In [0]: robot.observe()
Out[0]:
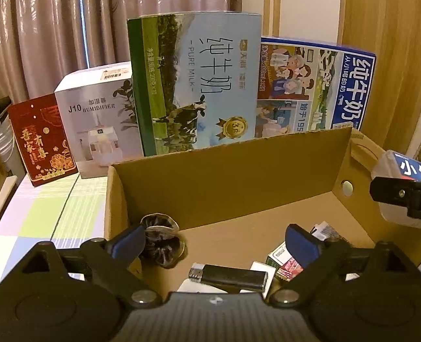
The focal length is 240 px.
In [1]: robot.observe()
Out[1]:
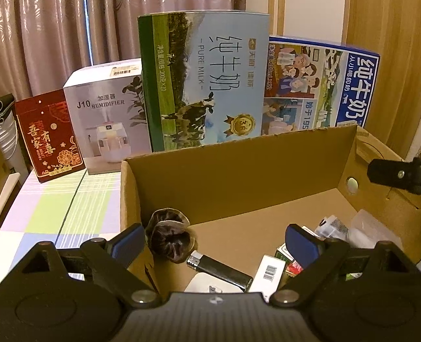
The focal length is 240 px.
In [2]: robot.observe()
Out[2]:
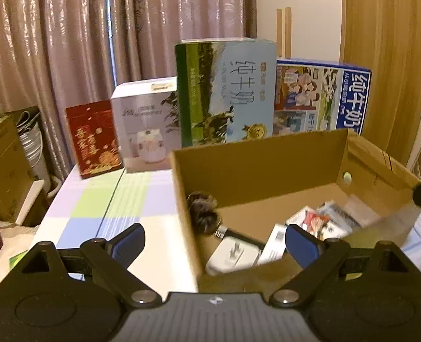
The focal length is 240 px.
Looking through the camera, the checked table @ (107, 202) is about 0.45 m away.
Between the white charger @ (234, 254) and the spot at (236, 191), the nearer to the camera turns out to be the white charger @ (234, 254).
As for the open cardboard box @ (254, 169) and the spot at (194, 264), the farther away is the open cardboard box @ (254, 169).
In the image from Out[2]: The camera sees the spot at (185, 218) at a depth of 0.23 m.
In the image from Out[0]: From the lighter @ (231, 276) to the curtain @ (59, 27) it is 1.36 m.
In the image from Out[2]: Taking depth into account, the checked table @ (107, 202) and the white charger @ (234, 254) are 0.28 m apart.
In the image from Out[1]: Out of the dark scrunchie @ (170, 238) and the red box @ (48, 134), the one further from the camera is the red box.
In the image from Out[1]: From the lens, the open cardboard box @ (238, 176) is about 0.31 m away.
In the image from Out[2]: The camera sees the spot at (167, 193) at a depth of 0.48 m.
